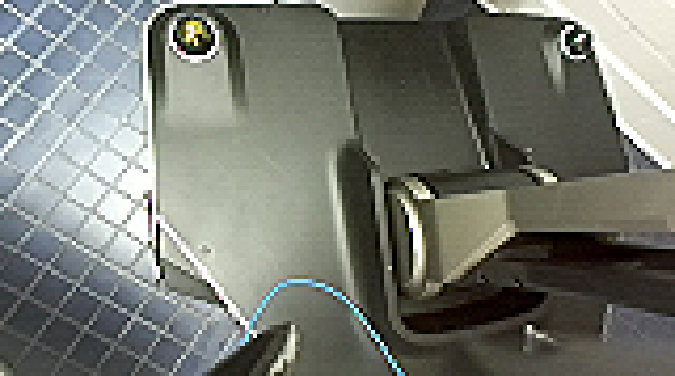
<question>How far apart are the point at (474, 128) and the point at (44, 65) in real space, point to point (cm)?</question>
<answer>Somewhere around 71.0cm.</answer>
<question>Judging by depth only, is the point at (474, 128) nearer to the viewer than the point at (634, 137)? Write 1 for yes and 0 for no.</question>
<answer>1</answer>
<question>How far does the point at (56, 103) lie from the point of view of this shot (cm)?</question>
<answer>Close to 64.0cm.</answer>
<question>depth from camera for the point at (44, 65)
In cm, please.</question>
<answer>The point at (44, 65) sits about 63.9cm away.</answer>
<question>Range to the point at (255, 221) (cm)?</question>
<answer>Looks like 41.6cm.</answer>
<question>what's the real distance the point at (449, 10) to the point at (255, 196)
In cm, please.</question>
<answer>It's about 71.7cm.</answer>
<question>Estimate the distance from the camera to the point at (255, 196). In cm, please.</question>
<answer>42.1cm from the camera.</answer>
